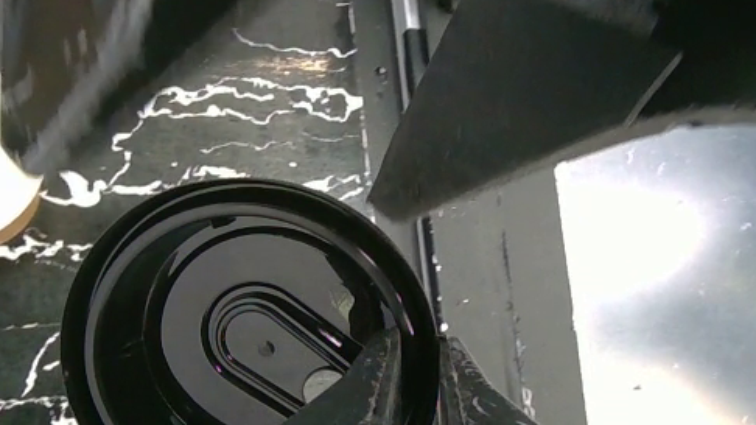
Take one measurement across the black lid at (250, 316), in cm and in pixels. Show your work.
Real size ≈ 8.5 cm
Opposite edges: (71, 294), (436, 340)
Apparent size = √((436 − 71)² + (340 − 294)²) = 368 px
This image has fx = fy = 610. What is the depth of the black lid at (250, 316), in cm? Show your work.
Distance from the camera = focal length × real size / apparent size = 610 × 8.5 / 368 = 14.1 cm
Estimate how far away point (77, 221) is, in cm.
34.8
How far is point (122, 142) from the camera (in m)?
0.363
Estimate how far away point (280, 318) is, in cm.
15.4
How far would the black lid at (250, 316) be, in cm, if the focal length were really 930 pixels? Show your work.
Distance from the camera = focal length × real size / apparent size = 930 × 8.5 / 368 = 21.5 cm
